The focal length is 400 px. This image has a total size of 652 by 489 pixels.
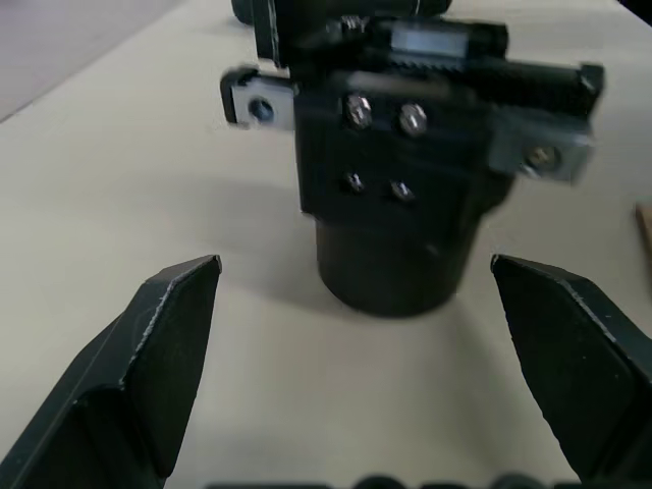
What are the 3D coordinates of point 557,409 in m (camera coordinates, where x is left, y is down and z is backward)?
(-0.043, 0.031, -0.073)

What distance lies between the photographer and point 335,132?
77 mm

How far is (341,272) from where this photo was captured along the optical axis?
4.47 inches

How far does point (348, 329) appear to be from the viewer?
0.373 ft

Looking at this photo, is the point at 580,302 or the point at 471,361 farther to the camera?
the point at 471,361

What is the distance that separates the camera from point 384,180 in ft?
0.258

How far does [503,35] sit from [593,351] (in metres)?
0.073

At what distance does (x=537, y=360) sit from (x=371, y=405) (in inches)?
1.55

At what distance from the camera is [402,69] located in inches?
3.62

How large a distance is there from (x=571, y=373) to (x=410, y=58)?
0.075 m

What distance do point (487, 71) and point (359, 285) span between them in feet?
0.202

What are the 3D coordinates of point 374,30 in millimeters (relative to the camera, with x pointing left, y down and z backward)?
(-12, -53, -98)

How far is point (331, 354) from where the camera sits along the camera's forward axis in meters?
0.108

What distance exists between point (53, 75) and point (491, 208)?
0.306 m

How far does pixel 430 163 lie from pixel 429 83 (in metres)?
0.016

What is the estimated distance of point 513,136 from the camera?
71 mm

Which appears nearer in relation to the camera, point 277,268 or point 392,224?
point 392,224

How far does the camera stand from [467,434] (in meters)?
0.088

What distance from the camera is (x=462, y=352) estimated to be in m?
0.106

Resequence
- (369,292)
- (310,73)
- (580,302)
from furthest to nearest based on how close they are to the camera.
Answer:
(369,292), (310,73), (580,302)

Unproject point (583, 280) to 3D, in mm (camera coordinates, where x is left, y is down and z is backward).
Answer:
(-48, 7, -74)

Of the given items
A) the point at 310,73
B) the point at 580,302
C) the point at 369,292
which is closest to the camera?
the point at 580,302
